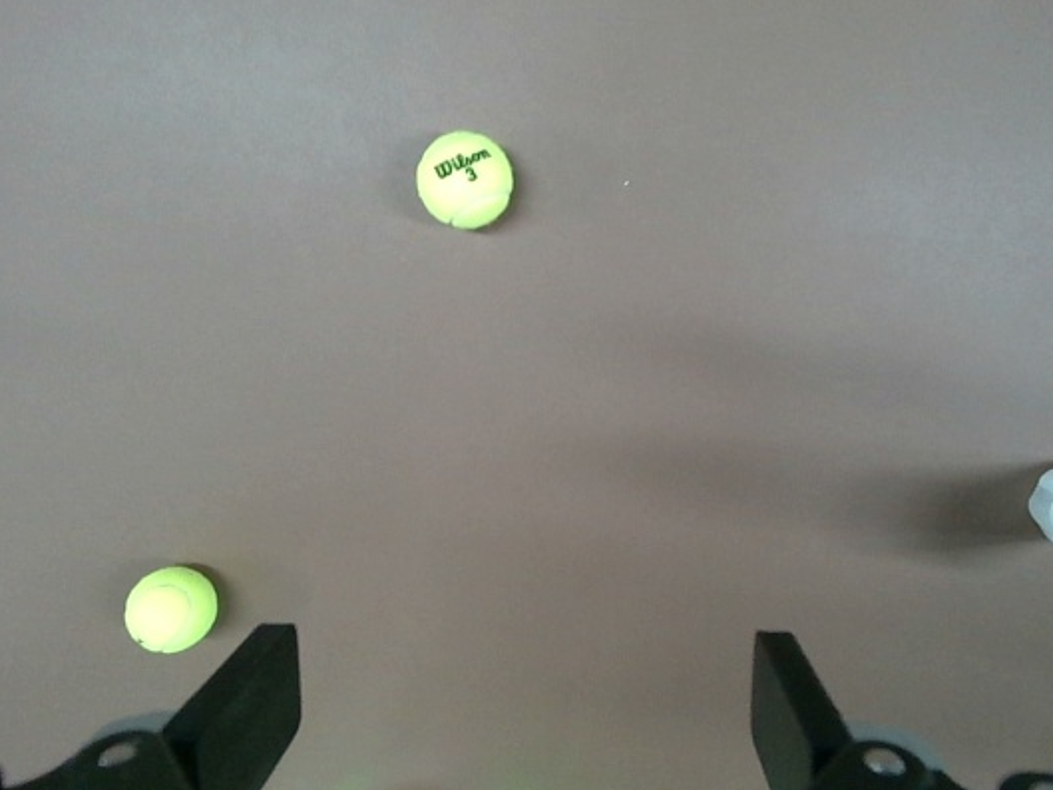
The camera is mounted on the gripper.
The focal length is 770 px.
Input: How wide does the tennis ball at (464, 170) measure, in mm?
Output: Around 67 millimeters, I'd say.
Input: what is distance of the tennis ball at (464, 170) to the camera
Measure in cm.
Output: Around 53 centimeters.
